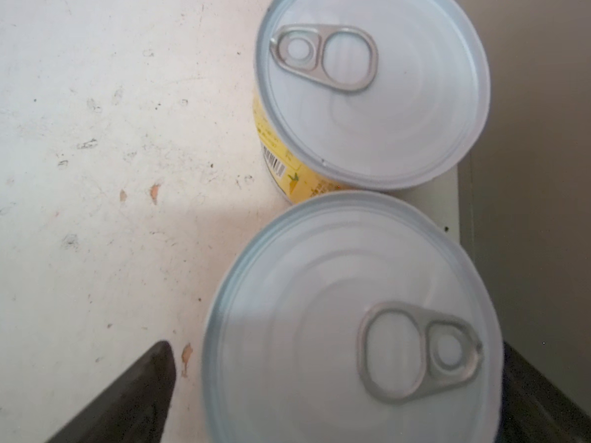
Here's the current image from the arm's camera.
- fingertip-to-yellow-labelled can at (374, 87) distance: 0.078 m
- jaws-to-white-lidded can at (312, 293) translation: Left: 0.003 m, up: 0.031 m and back: 0.005 m
